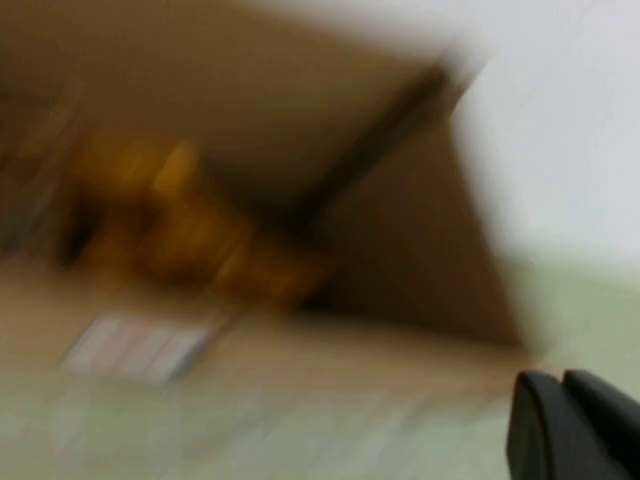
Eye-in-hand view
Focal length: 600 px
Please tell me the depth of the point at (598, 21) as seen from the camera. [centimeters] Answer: About 45.7 cm.
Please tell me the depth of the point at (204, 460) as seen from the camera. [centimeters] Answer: About 33.7 cm.
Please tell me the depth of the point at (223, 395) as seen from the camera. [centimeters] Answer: About 35.3 cm.
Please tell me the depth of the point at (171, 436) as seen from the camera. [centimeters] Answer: About 33.4 cm.
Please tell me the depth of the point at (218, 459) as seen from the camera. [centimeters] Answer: About 34.0 cm.
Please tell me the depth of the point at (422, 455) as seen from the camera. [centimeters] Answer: About 39.5 cm.
